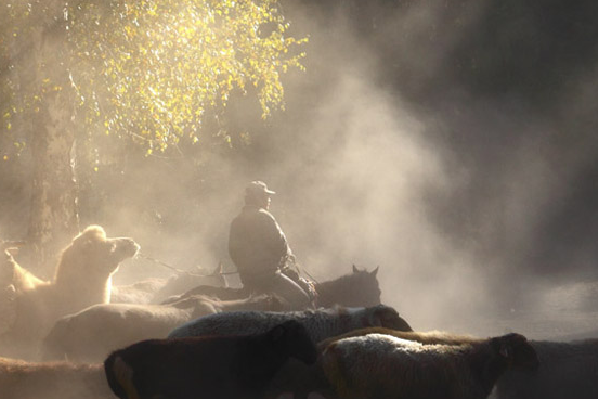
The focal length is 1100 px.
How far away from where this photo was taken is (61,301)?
51.3 ft

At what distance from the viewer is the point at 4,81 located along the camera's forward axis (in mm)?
18444

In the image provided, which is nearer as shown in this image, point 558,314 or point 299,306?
point 299,306

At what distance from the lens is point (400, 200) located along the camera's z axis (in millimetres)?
32827

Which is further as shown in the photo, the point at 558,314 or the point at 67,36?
the point at 558,314

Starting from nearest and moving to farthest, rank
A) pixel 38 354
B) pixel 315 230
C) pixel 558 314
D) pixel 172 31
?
pixel 38 354
pixel 172 31
pixel 558 314
pixel 315 230

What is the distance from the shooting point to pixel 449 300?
29.3 metres

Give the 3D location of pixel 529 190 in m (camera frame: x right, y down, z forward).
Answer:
(7.98, -0.32, 37.76)

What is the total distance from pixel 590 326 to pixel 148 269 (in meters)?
12.2

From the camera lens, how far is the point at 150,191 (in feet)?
104

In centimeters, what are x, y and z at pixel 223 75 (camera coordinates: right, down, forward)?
(-153, -252, 2250)

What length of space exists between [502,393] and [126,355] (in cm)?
460

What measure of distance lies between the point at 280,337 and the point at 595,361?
4.14 meters

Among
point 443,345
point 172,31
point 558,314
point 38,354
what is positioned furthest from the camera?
point 558,314

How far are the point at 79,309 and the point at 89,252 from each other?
2.69 feet

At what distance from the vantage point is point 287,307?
46.7 ft

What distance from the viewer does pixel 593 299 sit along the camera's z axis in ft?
93.8

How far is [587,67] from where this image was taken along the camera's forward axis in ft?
120

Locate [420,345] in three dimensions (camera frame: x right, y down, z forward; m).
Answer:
(1.15, 1.37, 10.27)

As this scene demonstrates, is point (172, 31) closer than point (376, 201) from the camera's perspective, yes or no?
Yes

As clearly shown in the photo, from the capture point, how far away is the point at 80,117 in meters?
19.9

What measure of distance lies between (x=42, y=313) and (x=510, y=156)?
2420 cm

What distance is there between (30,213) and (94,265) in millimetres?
3927
